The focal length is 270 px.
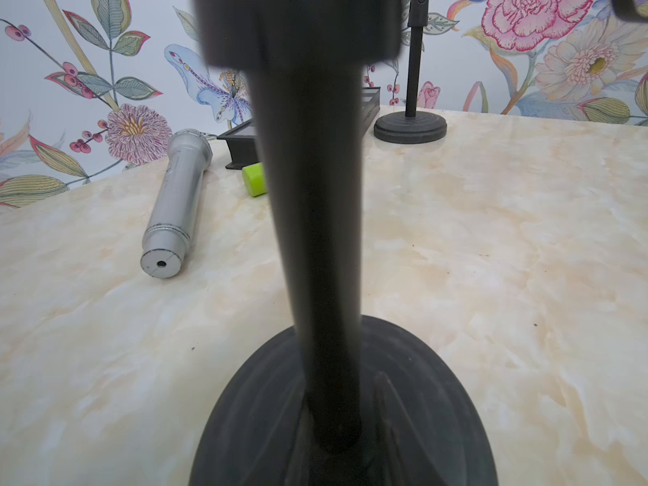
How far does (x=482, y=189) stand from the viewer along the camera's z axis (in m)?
0.27

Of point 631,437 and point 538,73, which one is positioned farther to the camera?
point 538,73

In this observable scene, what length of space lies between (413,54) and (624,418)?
410 mm

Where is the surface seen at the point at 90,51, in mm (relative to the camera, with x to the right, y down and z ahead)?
(-302, -233, 373)

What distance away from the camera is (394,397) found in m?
0.08

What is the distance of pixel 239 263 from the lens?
8.66 inches

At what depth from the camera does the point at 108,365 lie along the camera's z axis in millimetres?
164

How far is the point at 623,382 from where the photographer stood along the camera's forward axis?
0.12 m

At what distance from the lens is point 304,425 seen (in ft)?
0.26

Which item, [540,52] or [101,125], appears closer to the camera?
[101,125]

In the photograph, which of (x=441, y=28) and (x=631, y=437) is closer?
(x=631, y=437)

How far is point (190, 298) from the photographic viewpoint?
0.647 feet

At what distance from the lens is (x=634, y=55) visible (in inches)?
14.98

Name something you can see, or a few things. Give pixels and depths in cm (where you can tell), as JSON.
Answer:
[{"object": "microphone", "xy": [178, 198], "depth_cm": 25.5}, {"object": "black stand pole", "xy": [316, 210]}]

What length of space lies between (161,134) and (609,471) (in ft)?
1.90

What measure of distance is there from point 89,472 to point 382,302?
155 mm

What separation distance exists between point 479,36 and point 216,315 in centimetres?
63.4

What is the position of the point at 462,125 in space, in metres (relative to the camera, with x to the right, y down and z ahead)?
(0.228, -0.180, 0.426)
